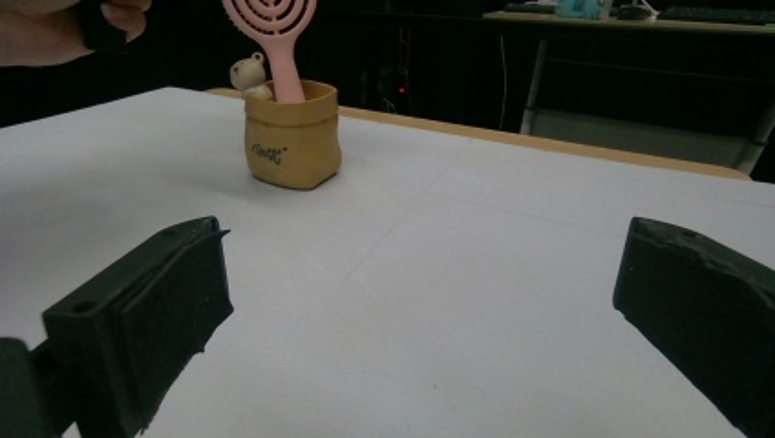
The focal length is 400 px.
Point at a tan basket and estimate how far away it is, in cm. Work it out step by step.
Position in the image: (291, 139)
Edges: (245, 135), (337, 135)
Apparent span = 337 − 245 = 92 px
True span ≈ 7.6 cm
Distance = focal length × true span / apparent span = 400 × 7.6 / 92 = 33.0 cm
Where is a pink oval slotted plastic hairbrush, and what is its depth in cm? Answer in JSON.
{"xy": [269, 20], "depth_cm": 29.9}
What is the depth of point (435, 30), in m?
1.168
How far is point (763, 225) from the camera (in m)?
0.293
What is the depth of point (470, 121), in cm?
182.3
